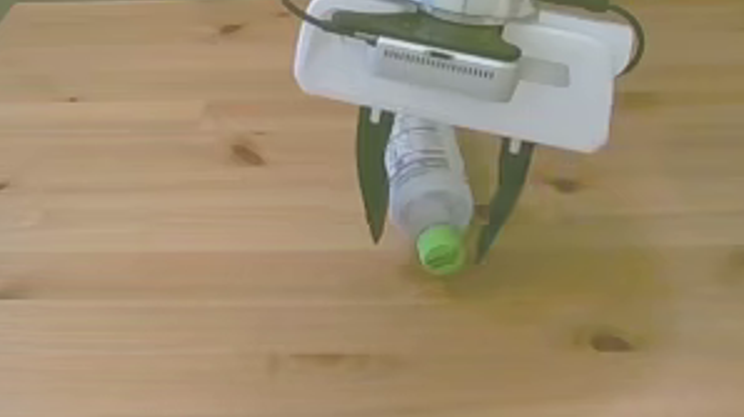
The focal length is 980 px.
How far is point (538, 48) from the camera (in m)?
0.581
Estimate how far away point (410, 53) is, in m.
0.599
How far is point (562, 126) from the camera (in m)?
0.592
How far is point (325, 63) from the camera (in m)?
0.613
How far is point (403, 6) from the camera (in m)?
0.583
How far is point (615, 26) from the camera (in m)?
0.581
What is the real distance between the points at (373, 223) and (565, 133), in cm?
14.7
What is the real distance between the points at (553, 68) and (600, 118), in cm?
4.1
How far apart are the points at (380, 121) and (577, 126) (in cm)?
12.6
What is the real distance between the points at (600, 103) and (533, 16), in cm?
6.5
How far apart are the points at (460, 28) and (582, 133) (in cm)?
9.8
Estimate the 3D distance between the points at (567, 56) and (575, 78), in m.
0.015
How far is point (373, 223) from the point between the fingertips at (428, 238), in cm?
3.9
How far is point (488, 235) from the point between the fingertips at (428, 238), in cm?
4.6
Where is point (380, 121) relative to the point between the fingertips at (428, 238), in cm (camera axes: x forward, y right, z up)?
-3.2, -2.9, 8.0
